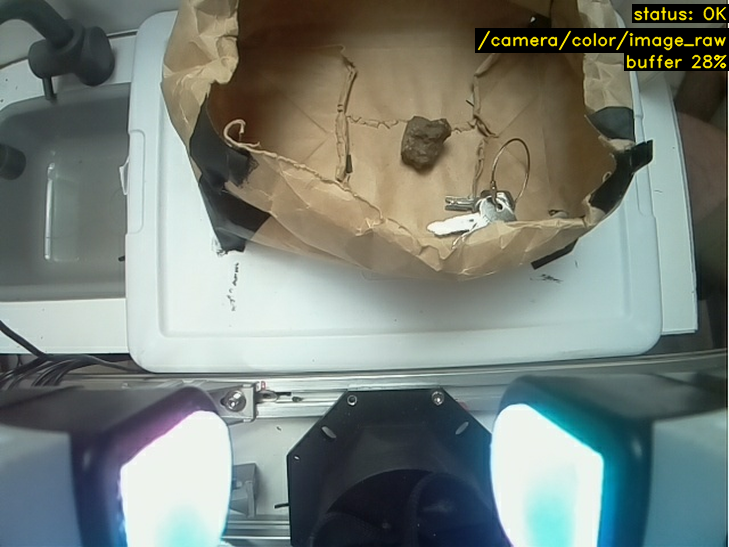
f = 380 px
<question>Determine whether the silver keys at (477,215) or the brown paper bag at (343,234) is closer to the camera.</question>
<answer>the brown paper bag</answer>
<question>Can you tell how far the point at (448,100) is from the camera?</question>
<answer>292 mm</answer>
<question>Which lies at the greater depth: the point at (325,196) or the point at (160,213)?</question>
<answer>the point at (160,213)</answer>
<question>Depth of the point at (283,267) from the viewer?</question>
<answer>288 mm</answer>
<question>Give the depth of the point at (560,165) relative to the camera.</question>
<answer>277 mm</answer>
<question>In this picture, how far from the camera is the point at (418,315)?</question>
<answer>282 mm</answer>
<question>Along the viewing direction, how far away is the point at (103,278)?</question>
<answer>311 mm</answer>
